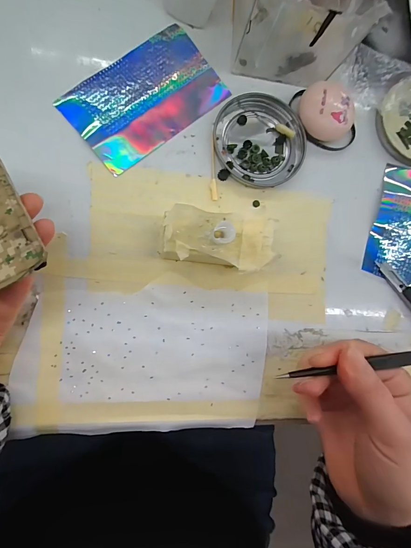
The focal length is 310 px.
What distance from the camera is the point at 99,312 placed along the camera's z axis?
0.761ft

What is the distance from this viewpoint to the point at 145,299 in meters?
0.24

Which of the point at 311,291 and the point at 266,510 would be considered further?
the point at 266,510

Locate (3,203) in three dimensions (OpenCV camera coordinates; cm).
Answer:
(-11.1, -3.9, 17.0)

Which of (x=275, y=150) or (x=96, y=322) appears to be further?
(x=275, y=150)

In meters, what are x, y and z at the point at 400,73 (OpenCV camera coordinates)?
(0.180, -0.186, 0.286)

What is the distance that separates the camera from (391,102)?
283 mm

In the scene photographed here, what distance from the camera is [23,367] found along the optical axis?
21.8 cm

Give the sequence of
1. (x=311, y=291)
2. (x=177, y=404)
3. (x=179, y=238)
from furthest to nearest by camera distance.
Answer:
(x=311, y=291), (x=177, y=404), (x=179, y=238)

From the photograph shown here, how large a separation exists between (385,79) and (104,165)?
10.45 inches

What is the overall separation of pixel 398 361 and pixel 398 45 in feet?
0.97

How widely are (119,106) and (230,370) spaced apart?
0.23 m

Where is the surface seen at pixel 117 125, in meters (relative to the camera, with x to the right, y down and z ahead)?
(-0.070, -0.118, 0.244)

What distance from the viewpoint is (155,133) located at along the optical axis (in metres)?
0.25

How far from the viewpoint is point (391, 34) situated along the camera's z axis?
11.47 inches

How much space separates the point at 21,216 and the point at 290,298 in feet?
0.66

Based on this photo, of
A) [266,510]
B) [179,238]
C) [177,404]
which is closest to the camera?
[179,238]

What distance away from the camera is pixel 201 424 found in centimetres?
23.8

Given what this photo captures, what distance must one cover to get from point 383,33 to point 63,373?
0.41 meters

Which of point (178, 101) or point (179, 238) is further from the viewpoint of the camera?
point (178, 101)

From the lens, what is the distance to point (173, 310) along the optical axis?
24.1 cm

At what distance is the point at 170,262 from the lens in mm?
242

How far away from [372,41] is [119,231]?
11.48 inches
